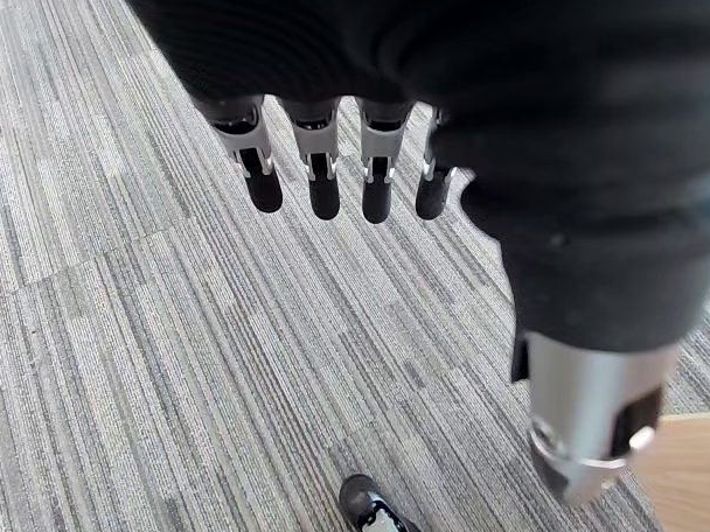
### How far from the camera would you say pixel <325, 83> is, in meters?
0.074 meters.

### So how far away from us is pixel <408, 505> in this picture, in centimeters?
48.0 centimeters.

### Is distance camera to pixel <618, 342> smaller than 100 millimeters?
Yes.

